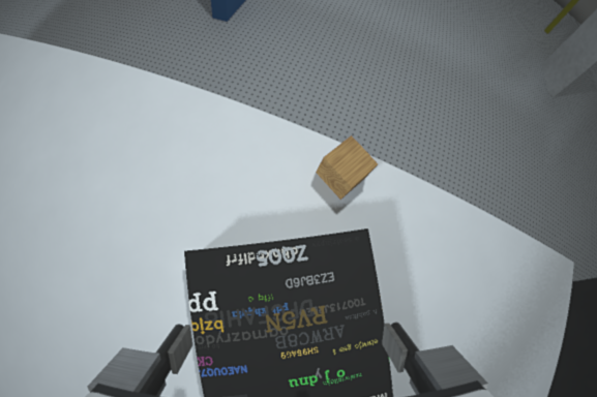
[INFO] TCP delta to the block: Right: 2.1 in / up: 3.0 in / forward: 6.2 in
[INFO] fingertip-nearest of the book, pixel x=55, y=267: The book
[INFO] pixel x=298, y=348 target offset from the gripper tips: Right: 0.4 in / down: 2.8 in / forward: 4.0 in
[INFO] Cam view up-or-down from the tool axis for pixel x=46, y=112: Up
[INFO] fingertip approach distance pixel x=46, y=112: 7.5 in
